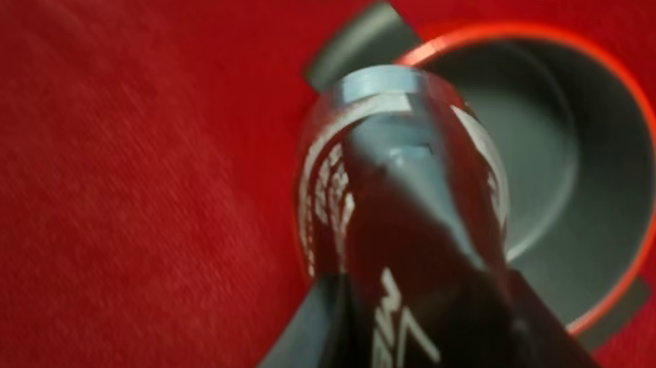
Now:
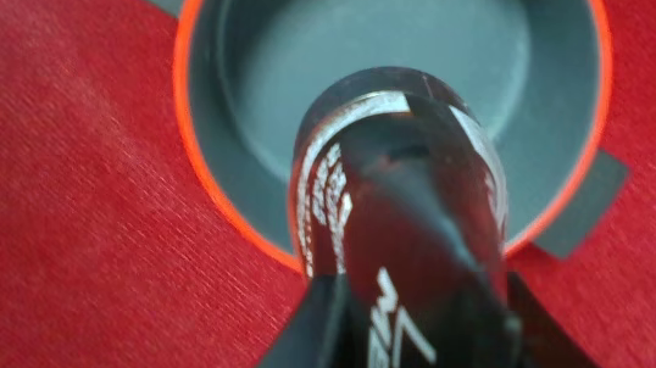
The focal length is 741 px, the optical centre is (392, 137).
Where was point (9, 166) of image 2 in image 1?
[122, 198]
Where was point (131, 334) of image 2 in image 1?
[183, 364]
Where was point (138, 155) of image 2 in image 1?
[235, 208]
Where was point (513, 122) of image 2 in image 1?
[552, 236]
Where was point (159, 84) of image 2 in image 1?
[269, 151]
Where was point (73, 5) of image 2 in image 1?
[218, 74]
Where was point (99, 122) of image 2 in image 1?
[210, 174]
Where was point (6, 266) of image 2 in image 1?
[92, 286]
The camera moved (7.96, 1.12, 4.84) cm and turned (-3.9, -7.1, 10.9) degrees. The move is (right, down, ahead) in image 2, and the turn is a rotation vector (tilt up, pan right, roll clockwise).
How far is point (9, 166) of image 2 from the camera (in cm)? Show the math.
In image 1: (122, 198)
Lens distortion: small
Without the rotation = (122, 198) rotated by (3.9, 7.1, -10.9) degrees = (233, 186)
Shift in x = 233 - 9 = 224 px
Pixels from centre = 233 - 392 = -159 px
Depth = (focal length * move right - pixels from centre * move ahead) / shift = (741 * 7.96 - (-159) * 4.84) / 224 = (5898.36 - (-769.56)) / 224 = 6667.92 / 224 = 29.8 cm
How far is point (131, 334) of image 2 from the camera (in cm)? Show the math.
In image 1: (183, 364)
Lens distortion: small
Without the rotation = (183, 364) rotated by (3.9, 7.1, -10.9) degrees = (321, 331)
Shift in x = 321 - 131 = 190 px
Pixels from centre = 321 - 392 = -71 px
Depth = (focal length * move right - pixels from centre * move ahead) / shift = (741 * 7.96 - (-71) * 4.84) / 190 = (5898.36 - (-343.64)) / 190 = 6242 / 190 = 32.9 cm
